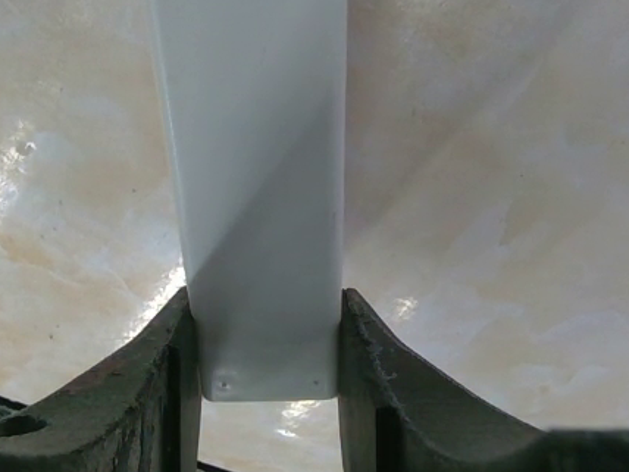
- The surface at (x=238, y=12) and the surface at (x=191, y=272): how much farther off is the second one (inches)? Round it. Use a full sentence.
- The depth gap between the surface at (x=238, y=12) and the farther surface at (x=191, y=272) is 1 inch.
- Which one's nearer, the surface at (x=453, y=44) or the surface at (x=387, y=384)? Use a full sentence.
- Between the surface at (x=453, y=44) and the surface at (x=387, y=384), the lens is nearest to the surface at (x=387, y=384).
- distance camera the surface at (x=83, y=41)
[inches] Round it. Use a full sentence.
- The picture puts the surface at (x=83, y=41) at a depth of 5 inches.
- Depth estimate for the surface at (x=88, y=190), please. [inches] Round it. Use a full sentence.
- The distance from the camera to the surface at (x=88, y=190) is 6 inches.
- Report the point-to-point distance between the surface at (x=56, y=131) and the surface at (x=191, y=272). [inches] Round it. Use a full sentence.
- Measured in 3D, the distance from the surface at (x=56, y=131) to the surface at (x=191, y=272) is 2 inches.
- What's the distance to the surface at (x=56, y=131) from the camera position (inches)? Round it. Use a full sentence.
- In camera coordinates, the surface at (x=56, y=131) has a depth of 5 inches.
